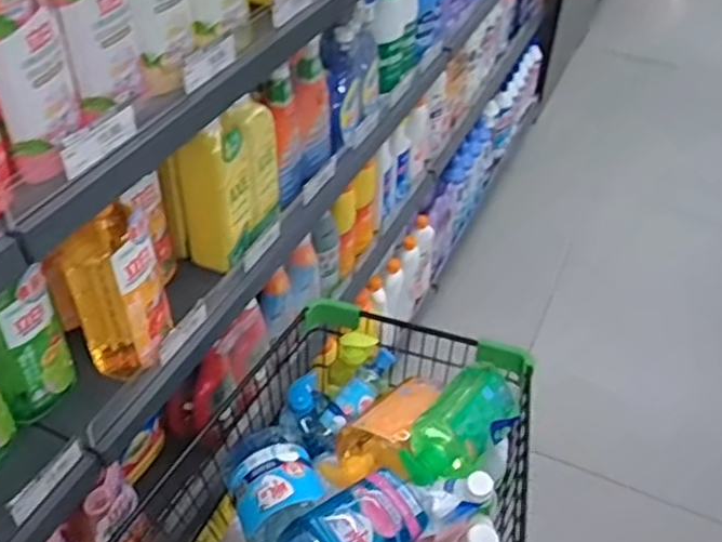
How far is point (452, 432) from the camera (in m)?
0.999
